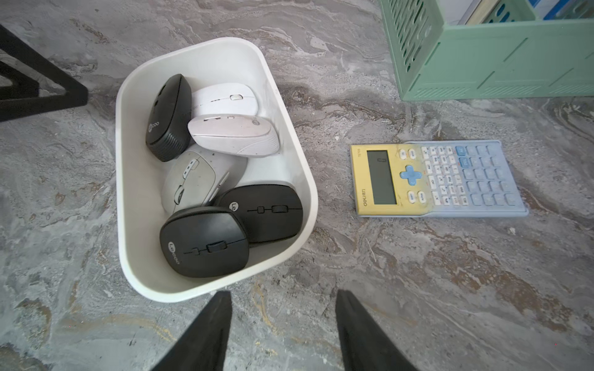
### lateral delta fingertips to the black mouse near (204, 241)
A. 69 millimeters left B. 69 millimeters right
A.

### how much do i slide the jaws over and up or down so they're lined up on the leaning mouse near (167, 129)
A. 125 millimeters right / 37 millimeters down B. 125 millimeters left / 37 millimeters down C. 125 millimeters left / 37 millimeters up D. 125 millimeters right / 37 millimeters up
C.

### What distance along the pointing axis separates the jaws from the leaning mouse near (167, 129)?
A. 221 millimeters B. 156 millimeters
B.

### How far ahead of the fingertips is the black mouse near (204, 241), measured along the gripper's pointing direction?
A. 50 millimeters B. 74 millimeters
B.

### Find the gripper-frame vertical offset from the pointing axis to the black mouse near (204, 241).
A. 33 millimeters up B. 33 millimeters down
B.

